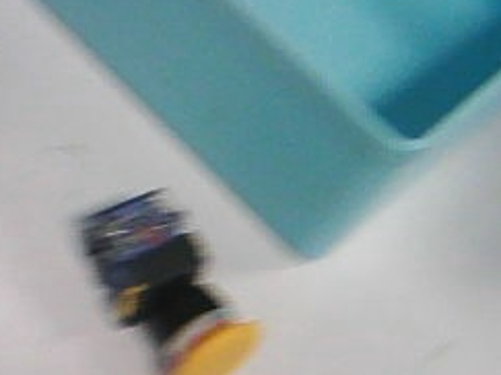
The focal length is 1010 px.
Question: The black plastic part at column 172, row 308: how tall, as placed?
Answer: 3.2 centimetres

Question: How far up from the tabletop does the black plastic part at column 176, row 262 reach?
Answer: 3.1 centimetres

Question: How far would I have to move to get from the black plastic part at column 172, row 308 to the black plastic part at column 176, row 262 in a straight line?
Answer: 1.8 centimetres

